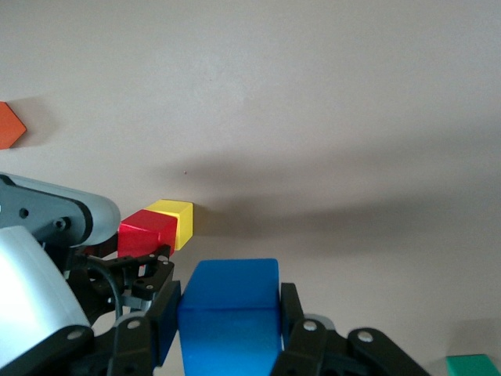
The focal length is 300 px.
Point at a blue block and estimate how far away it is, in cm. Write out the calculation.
Position in the image: (231, 313)
Opposite edges: (177, 319), (279, 316)
Apparent size = sqrt((279 - 177)**2 + (319 - 316)**2) = 102 px
True size ~ 4.7 cm
Distance = focal length * true size / apparent size = 300 * 4.7 / 102 = 13.8 cm
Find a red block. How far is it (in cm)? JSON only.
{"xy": [145, 230], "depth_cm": 32.3}
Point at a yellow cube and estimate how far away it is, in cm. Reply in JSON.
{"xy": [185, 221], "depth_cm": 39.1}
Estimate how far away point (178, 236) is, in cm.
37.6
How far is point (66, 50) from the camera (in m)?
0.394
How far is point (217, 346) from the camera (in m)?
0.139
